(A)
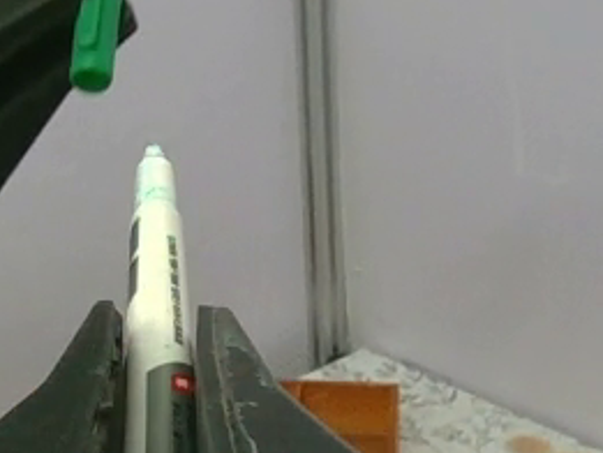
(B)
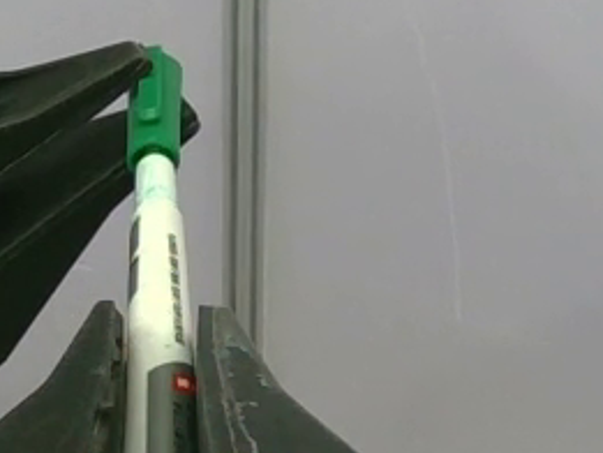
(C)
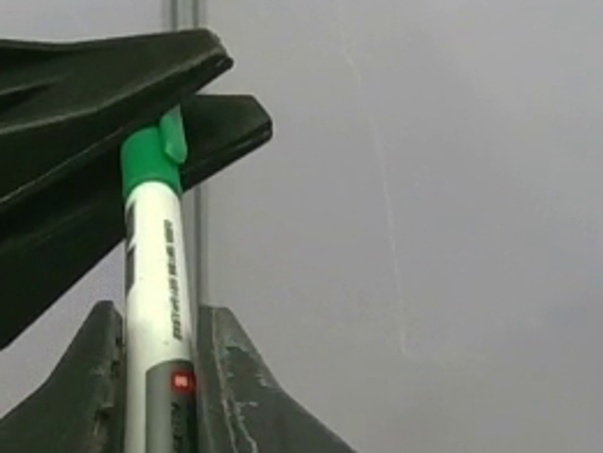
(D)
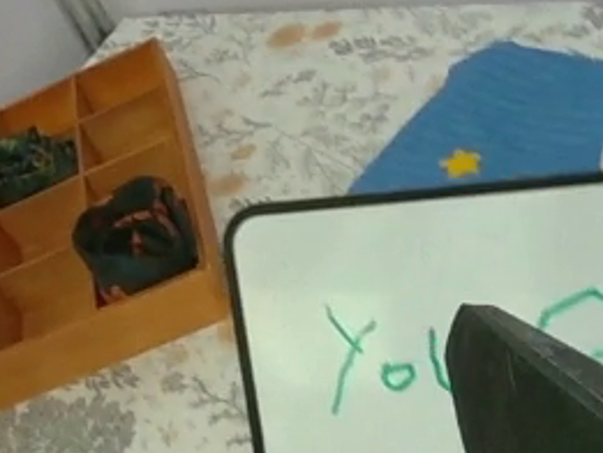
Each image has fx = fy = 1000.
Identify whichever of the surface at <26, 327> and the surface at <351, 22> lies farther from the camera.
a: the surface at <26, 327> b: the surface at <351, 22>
b
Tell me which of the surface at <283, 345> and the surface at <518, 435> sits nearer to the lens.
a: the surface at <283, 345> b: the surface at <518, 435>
b
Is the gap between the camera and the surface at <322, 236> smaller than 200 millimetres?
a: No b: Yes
a
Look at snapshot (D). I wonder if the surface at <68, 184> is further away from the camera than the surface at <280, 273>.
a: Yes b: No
a
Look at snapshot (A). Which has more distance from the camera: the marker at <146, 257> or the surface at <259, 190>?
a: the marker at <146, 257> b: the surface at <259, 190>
b
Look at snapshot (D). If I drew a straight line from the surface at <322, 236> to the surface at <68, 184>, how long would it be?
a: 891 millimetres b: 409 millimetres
b
